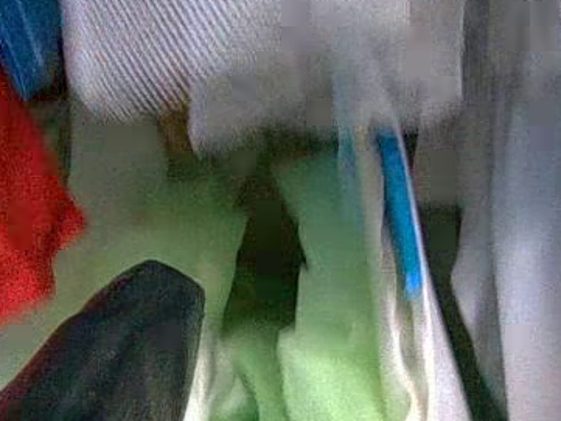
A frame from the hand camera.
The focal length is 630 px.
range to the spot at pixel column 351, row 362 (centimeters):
25.5
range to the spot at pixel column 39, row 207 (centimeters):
15.5
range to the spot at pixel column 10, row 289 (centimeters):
13.8
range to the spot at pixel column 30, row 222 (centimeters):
15.0
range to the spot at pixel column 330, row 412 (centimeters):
23.9
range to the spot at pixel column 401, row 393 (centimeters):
21.8
